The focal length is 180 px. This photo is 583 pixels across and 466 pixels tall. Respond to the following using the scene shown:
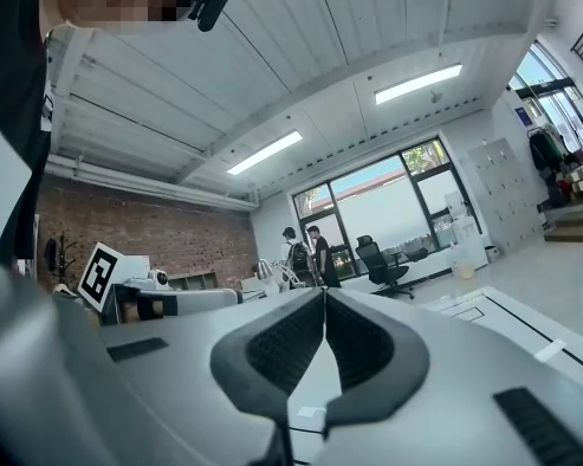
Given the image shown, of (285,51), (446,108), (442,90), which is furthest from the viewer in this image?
(446,108)

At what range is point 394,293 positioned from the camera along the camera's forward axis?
8.392 ft

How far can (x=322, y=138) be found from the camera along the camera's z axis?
8.795 feet

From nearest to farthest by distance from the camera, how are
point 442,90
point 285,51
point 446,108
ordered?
point 285,51, point 442,90, point 446,108

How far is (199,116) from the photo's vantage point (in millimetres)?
1749

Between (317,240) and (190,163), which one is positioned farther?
(317,240)

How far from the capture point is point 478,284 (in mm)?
1494

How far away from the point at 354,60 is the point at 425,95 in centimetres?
155.5

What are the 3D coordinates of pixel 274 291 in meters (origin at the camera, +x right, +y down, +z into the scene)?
(-0.057, 0.193, 0.597)

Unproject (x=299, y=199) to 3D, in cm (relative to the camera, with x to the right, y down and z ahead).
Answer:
(18.2, -78.0, 410.7)

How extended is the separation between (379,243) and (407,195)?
3.576 feet

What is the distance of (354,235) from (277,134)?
2382 millimetres

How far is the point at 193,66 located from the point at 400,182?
3.611 m

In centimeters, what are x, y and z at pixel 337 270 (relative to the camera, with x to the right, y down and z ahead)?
(93.8, 79.4, 364.2)

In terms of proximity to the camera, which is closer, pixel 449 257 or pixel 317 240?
pixel 449 257

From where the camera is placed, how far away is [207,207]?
3447mm

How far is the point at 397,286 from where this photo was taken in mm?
2490

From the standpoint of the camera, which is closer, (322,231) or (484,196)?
(484,196)

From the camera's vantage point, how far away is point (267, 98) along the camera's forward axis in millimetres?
1707

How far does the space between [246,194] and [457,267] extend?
174.11 inches

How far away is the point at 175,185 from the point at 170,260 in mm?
1136

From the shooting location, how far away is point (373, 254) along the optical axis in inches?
111.71

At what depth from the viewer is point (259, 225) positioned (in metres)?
4.251
